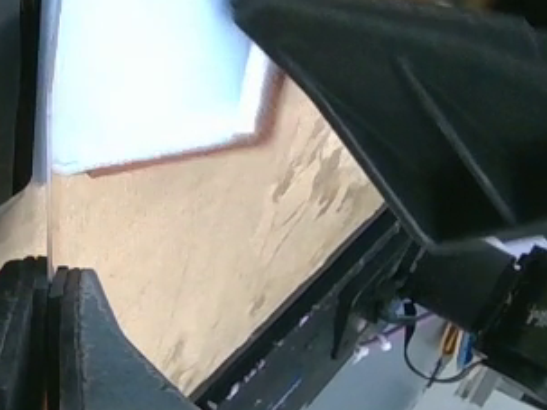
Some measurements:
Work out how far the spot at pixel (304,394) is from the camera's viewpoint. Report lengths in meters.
Around 0.560 meters
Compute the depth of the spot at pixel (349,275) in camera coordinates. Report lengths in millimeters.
Around 518 millimeters
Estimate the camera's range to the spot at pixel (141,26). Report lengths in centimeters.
Around 17.2 centimeters
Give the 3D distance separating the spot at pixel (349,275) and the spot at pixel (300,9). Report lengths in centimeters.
Around 35.4 centimeters
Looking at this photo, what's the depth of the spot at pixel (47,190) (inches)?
Around 8.0 inches
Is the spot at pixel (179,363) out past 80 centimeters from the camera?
No
